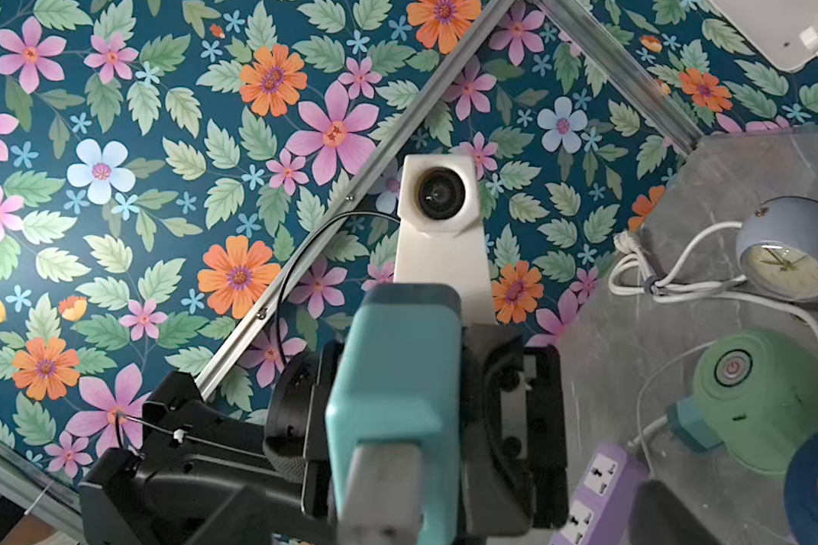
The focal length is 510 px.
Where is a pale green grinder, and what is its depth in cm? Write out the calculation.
Position in the image: (767, 396)
Endpoints: (717, 436), (810, 352)
Size in the image = sqrt((810 - 717)^2 + (436 - 352)^2) = 125 px
True size: about 7.9 cm
Depth = focal length * true size / size in the image = 510 * 7.9 / 125 = 32.2 cm
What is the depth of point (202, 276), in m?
0.773
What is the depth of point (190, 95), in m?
0.760
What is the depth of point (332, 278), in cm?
82.4
